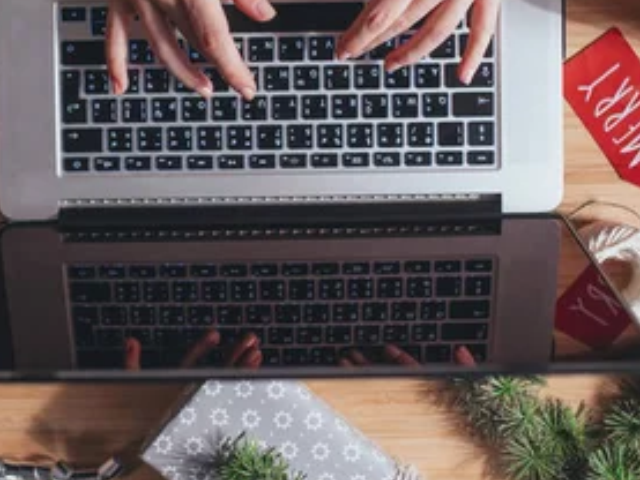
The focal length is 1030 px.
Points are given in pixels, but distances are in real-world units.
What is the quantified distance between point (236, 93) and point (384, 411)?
1.06 feet

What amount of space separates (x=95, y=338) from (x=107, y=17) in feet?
0.94

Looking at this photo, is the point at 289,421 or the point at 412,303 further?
the point at 289,421

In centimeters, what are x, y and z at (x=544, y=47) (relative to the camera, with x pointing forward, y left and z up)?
(88, -19, 16)

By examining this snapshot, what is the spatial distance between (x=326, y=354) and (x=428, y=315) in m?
0.08

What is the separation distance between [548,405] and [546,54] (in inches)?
12.4

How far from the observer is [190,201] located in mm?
876

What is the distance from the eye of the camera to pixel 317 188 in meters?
0.88

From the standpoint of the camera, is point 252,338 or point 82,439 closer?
point 252,338

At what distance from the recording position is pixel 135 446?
95cm

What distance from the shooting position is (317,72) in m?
0.87

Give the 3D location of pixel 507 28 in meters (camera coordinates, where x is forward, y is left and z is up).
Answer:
(0.87, -0.16, 0.18)

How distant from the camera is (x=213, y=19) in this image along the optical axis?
0.82m

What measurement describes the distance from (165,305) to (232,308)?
49 mm

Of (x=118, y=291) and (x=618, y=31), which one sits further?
(x=618, y=31)

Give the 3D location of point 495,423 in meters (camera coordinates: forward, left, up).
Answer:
(0.94, -0.16, -0.16)

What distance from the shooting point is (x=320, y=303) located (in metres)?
0.76

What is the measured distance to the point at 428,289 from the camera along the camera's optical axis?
77 centimetres

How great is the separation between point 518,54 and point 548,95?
43mm

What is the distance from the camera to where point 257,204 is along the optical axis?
878 mm

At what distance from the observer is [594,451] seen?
3.07 ft
